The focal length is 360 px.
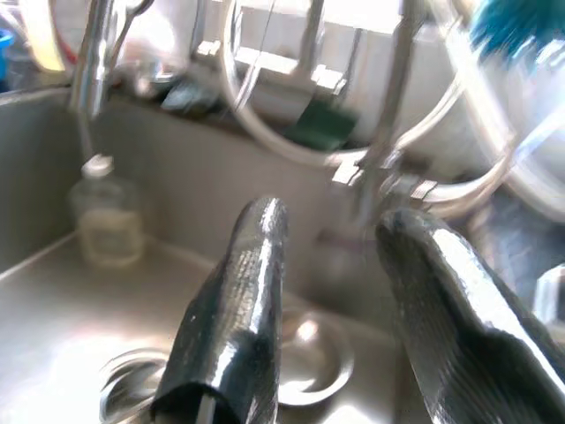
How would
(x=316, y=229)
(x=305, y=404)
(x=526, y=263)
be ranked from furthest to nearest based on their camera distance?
1. (x=316, y=229)
2. (x=305, y=404)
3. (x=526, y=263)

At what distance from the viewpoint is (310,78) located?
364 mm

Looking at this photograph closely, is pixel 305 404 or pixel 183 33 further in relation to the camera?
pixel 183 33

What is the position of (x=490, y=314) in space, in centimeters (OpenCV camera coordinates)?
(3.4, 1.8, 5.7)

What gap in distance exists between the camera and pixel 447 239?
70 millimetres

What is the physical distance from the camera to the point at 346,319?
18.47 inches

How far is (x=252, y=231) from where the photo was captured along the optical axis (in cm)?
7.3

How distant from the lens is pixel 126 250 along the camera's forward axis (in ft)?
1.616

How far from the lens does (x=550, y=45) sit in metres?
0.191

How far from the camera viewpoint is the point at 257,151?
41.2 cm

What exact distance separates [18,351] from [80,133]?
0.953ft

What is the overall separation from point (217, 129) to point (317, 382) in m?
0.307

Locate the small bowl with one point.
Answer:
(309, 353)

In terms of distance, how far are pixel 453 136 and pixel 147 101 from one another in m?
0.362

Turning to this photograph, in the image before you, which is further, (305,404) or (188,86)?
(188,86)

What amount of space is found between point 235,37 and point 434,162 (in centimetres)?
25.6

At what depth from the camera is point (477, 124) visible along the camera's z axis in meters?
0.314

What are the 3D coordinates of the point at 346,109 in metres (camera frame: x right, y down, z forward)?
(0.071, -0.109, 0.395)
